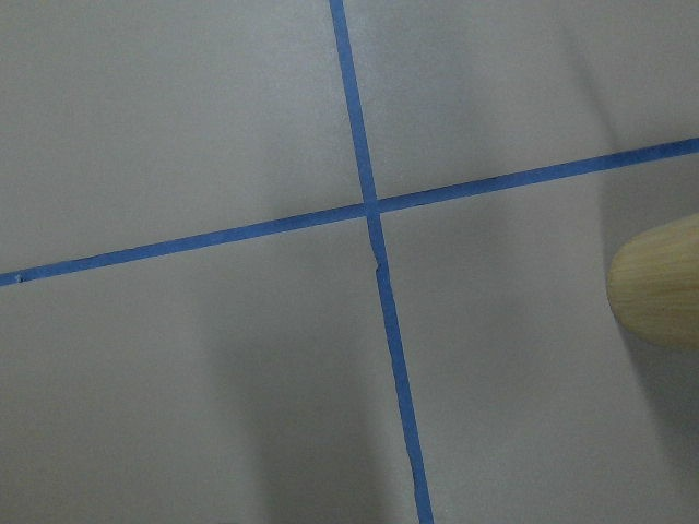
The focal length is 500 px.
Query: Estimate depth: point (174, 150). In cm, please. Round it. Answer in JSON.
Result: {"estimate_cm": 40}
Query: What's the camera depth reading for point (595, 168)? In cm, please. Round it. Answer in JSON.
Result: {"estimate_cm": 36}
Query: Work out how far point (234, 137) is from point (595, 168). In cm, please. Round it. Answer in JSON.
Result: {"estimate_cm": 27}
